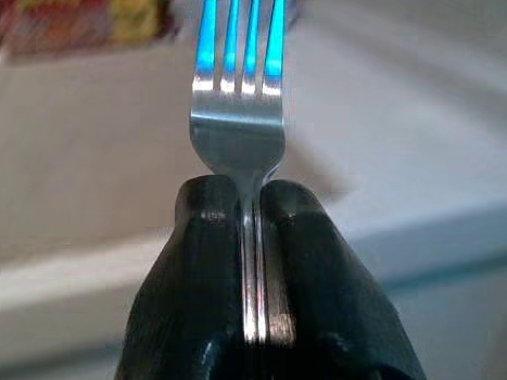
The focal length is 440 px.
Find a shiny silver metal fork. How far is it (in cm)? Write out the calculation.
Location: (237, 125)
Endpoints: (195, 148), (283, 149)
Span in pixels = √((283 − 195)² + (149 − 148)²) = 88 px
Real span ≈ 2.3 cm
Distance from the camera = focal length × real span ÷ span in pixels = 440 × 2.3 ÷ 88 = 11.5 cm
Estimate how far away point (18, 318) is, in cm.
18.4
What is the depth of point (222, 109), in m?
0.123
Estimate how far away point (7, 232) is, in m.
0.222
